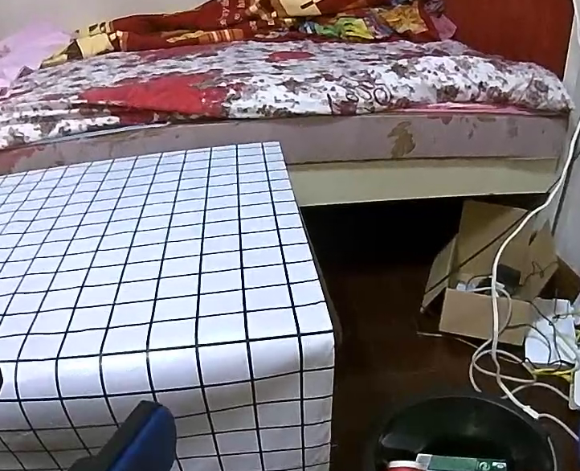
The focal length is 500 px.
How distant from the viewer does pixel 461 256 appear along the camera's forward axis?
3.972ft

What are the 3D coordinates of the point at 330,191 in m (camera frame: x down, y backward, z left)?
(-0.092, -1.037, -0.085)

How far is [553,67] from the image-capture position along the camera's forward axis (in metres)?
1.049

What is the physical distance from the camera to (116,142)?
90.4 cm

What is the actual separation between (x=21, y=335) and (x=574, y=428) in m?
0.926

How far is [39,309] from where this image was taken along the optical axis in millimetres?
480

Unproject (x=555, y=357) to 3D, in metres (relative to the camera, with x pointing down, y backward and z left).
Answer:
(0.261, -0.926, -0.564)

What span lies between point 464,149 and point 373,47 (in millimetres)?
616

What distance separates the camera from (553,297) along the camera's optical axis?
1.166 meters

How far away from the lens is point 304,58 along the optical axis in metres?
1.258

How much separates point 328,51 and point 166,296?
110.4 cm

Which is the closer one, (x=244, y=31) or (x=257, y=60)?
(x=257, y=60)

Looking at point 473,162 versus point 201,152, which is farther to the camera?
point 473,162

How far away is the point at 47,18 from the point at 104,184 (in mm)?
1784

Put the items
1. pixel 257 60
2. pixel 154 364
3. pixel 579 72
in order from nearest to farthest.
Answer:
pixel 154 364, pixel 579 72, pixel 257 60

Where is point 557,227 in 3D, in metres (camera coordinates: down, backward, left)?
(-0.029, -1.181, -0.711)

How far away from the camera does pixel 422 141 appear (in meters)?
1.002

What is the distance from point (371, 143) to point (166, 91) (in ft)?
1.416

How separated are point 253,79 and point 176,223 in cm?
46.6

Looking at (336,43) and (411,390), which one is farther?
(336,43)

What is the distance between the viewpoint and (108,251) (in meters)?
0.578

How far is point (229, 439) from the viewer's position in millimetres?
473

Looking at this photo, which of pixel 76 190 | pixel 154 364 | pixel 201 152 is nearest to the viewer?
pixel 154 364
